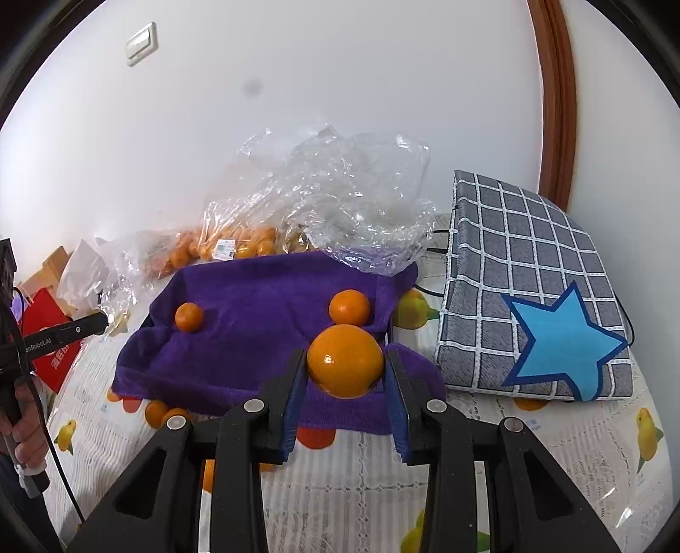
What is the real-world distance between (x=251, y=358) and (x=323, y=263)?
0.150 meters

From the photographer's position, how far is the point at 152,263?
390 mm

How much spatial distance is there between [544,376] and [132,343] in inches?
18.21

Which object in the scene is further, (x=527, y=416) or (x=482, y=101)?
(x=482, y=101)

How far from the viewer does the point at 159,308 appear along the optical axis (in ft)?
1.021

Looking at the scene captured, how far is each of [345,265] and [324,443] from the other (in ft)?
0.675

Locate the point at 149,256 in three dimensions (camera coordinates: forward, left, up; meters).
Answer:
(0.388, 0.368, 0.062)

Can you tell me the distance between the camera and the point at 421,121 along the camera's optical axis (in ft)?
1.247

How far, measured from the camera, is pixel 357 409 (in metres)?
0.184

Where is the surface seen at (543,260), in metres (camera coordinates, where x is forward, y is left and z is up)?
(0.260, -0.250, 0.037)

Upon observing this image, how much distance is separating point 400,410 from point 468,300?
0.704 feet

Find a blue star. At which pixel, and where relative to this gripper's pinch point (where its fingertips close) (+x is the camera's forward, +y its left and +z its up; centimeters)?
[540, 305], offset (10.1, -21.3, 1.9)

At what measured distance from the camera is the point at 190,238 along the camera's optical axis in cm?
46.6

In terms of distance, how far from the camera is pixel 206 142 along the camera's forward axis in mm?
403

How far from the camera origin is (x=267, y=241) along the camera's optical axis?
415 millimetres

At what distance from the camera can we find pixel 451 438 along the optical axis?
2.41 inches

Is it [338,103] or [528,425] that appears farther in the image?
[338,103]

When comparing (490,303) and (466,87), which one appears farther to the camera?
(466,87)
